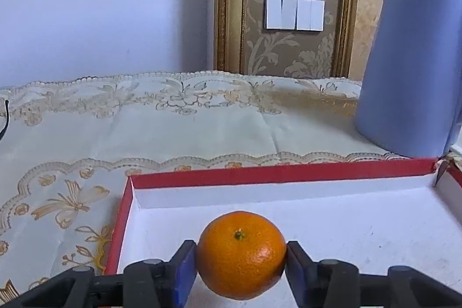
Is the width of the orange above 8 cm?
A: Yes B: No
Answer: B: No
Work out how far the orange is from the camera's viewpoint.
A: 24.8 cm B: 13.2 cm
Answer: B: 13.2 cm
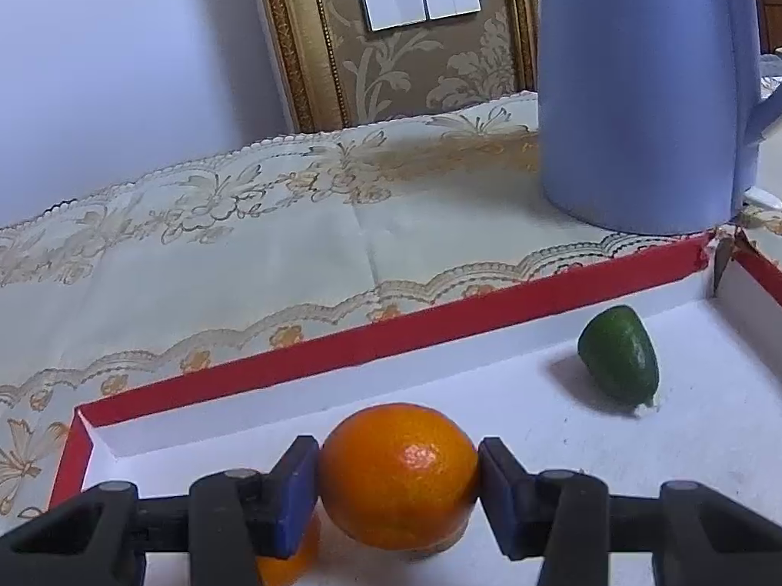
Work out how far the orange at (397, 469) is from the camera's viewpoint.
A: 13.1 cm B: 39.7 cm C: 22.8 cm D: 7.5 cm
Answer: A: 13.1 cm
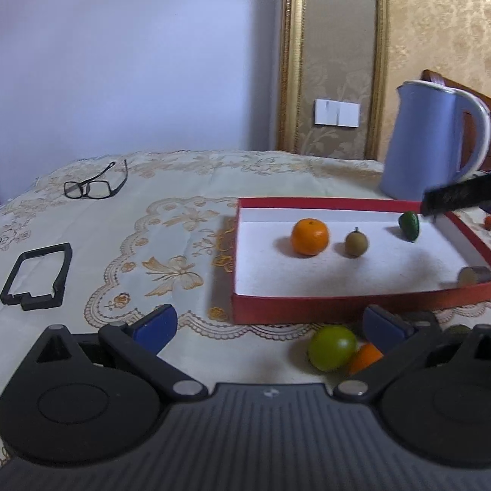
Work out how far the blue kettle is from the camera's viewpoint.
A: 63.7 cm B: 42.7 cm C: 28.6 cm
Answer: B: 42.7 cm
